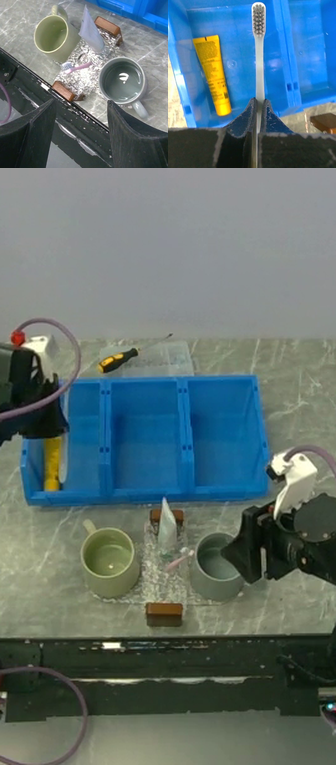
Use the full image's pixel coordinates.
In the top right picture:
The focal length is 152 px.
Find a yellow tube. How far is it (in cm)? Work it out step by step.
Pixel: (213, 73)
Endpoints: (205, 37), (218, 116)
Span in pixels = √((218 - 205)² + (116 - 37)²) = 80 px
Real span ≈ 14.8 cm
Distance from the camera = focal length × real span / span in pixels = 152 × 14.8 / 80 = 28.1 cm
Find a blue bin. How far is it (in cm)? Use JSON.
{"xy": [316, 62], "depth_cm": 35.5}
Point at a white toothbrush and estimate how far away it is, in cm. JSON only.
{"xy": [260, 62], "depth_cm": 12.8}
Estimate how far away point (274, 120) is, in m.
0.09
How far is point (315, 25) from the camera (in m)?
0.34
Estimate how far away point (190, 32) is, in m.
0.27
